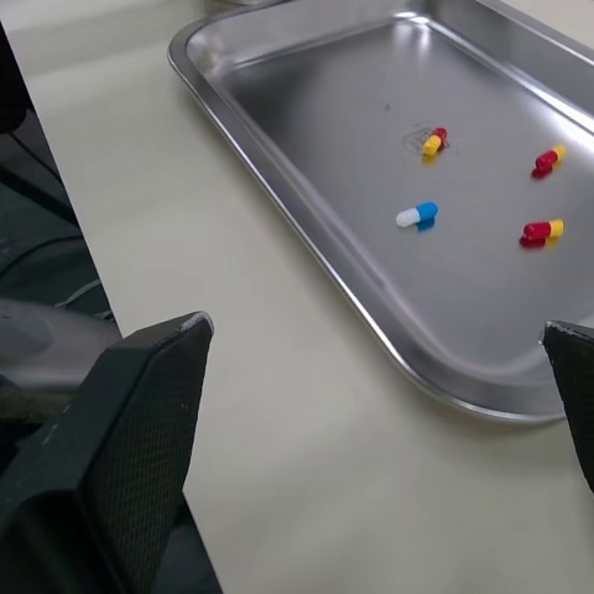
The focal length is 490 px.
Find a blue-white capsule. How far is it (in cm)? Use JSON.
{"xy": [425, 210], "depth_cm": 22.4}
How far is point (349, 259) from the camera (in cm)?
18.3
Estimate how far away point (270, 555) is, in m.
0.14
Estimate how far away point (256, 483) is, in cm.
15.8
